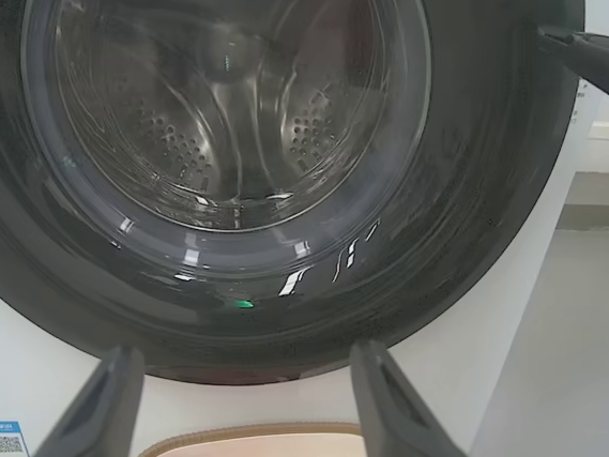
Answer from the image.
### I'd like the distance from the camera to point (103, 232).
433mm.

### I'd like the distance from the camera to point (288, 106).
431mm.

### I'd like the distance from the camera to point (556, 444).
703mm.

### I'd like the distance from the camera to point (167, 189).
458mm.

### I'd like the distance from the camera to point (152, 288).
437mm.

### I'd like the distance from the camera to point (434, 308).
442mm.

